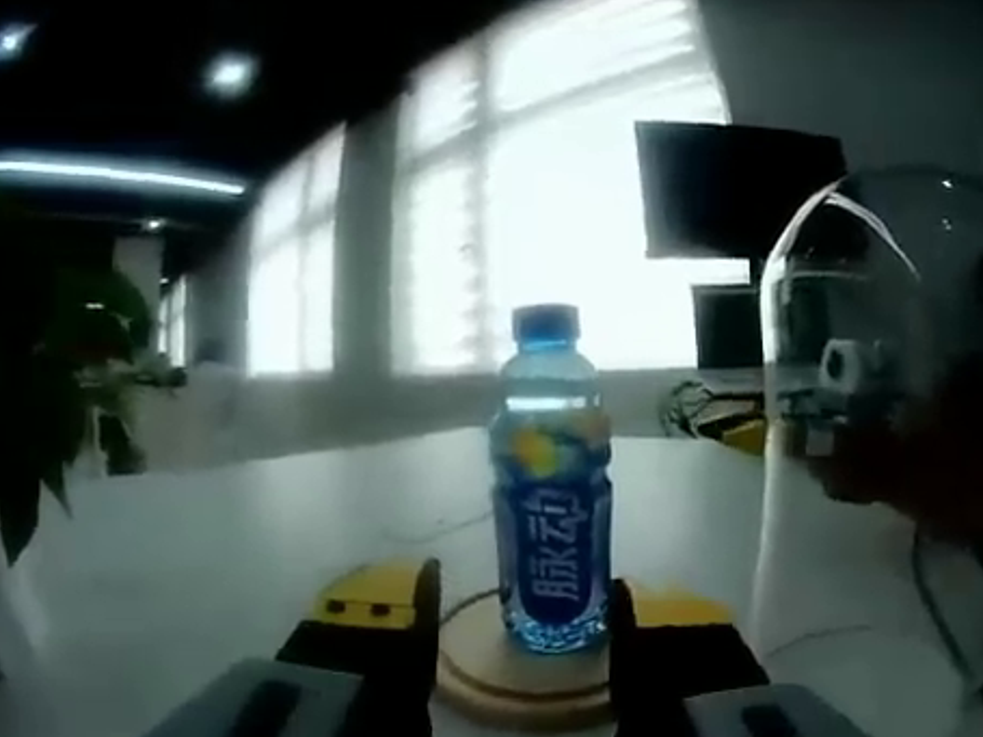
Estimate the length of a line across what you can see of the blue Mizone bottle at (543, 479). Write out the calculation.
Actual size ≈ 6.4 cm
Edge pixels: (494, 482), (609, 477)
Apparent size = √((609 − 494)² + (482 − 477)²) = 115 px
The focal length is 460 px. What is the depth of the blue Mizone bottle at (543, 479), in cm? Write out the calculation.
Depth = focal length × actual size / apparent size = 460 × 6.4 / 115 = 25.6 cm
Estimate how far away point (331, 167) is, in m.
2.794
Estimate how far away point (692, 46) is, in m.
1.408
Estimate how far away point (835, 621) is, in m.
0.238
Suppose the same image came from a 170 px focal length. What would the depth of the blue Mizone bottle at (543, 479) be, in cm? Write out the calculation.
Depth = focal length × actual size / apparent size = 170 × 6.4 / 115 = 9.5 cm
